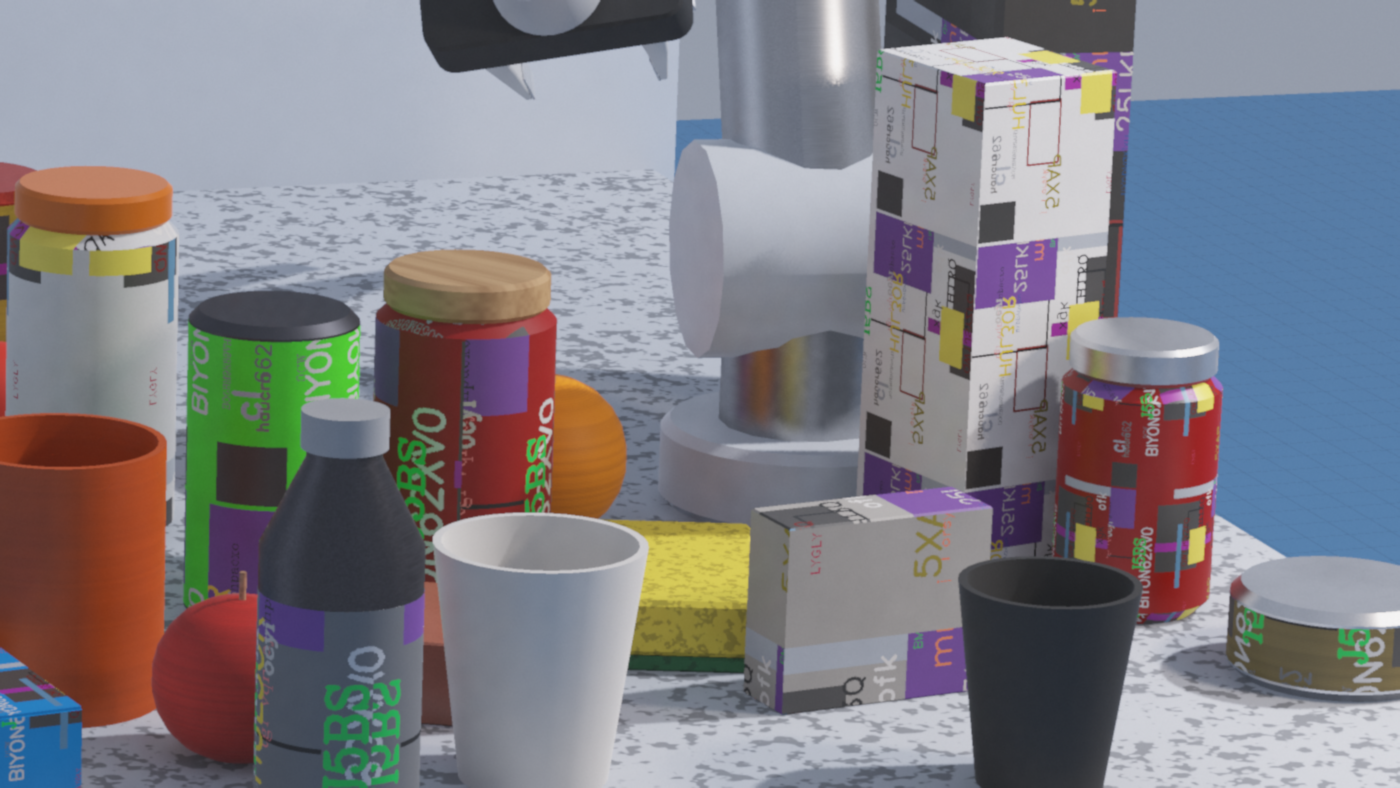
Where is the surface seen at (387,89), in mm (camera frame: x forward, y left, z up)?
(3055, 160, 155)

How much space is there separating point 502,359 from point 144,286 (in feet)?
0.514

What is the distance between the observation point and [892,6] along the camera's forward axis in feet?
8.621

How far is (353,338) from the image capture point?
90.02 inches

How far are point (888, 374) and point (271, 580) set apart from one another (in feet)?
1.470

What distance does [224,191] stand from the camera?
9.946 ft

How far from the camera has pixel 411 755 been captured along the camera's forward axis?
2.042 metres

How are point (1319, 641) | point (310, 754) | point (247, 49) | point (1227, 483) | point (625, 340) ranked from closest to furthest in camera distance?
1. point (310, 754)
2. point (1319, 641)
3. point (625, 340)
4. point (247, 49)
5. point (1227, 483)

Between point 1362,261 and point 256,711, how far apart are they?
471.4cm

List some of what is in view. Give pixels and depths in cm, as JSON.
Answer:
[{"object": "jar", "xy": [94, 299], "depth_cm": 236.9}, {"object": "mug", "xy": [84, 557], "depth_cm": 216.1}]

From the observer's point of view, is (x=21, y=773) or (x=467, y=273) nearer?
(x=21, y=773)

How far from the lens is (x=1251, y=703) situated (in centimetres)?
226.2

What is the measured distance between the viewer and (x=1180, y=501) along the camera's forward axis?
234.2 cm

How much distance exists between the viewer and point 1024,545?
2393mm

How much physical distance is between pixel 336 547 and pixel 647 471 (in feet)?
1.797

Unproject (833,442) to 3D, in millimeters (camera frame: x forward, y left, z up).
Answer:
(2471, -55, -20)

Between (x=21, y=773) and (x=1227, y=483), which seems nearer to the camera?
(x=21, y=773)

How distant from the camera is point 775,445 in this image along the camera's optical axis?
96.95 inches
